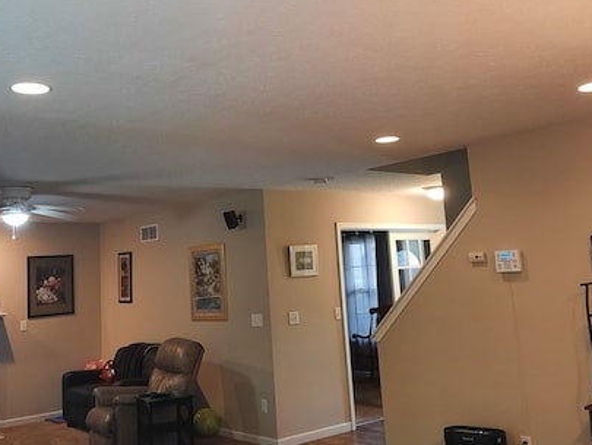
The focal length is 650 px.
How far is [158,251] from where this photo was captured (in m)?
7.44

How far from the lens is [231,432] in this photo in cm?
643

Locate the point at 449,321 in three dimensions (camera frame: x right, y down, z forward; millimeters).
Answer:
(1055, 676, 4614)

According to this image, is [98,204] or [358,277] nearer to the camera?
[98,204]

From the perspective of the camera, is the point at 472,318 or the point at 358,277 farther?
the point at 358,277

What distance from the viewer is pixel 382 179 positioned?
603 cm

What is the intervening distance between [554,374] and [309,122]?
2.16 meters

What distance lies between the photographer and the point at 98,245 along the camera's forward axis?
8.42 metres

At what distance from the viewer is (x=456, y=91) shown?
3125 mm

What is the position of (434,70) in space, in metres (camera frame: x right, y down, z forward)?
(0.59, -0.65, 2.78)

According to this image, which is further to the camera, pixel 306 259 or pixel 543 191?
pixel 306 259

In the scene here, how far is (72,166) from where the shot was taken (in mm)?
4366

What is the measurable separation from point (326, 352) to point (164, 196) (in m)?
2.19

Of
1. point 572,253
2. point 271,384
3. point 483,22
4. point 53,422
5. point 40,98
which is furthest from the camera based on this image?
point 53,422

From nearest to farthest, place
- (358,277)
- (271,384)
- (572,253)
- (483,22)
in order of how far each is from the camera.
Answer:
(483,22)
(572,253)
(271,384)
(358,277)

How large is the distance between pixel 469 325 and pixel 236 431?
2892 mm

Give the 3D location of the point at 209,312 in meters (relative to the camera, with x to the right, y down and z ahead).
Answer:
(-0.89, 0.92, 6.70)

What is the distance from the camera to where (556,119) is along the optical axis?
3.92 meters

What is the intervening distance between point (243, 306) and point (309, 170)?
1785mm

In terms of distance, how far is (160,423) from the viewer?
5.49 metres

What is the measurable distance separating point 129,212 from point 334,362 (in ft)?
9.52

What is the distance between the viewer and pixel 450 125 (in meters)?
3.85

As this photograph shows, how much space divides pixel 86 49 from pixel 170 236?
513 centimetres
